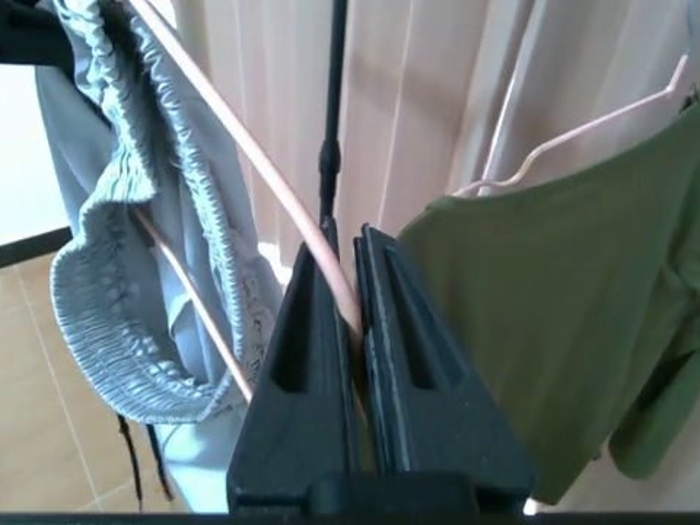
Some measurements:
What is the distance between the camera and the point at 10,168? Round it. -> It's about 1.58m away.
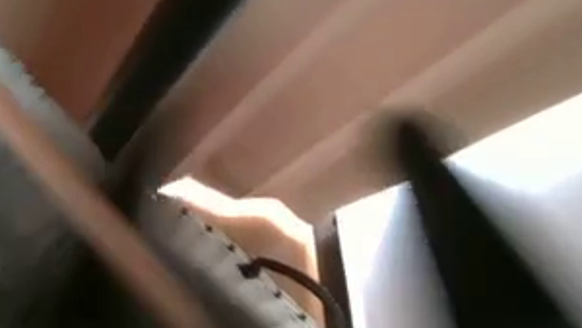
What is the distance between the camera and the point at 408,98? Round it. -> It's about 0.89m away.
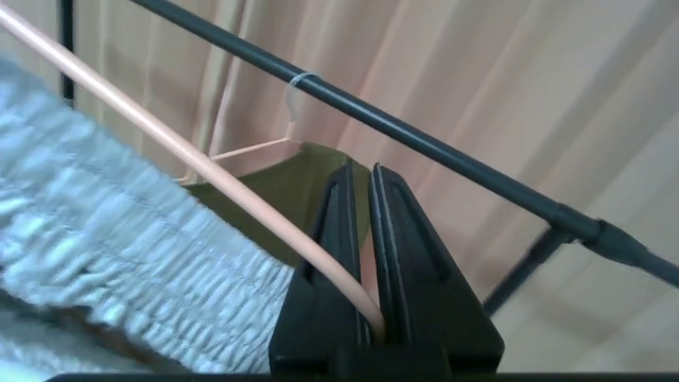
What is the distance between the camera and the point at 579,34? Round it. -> It's about 0.42m away.
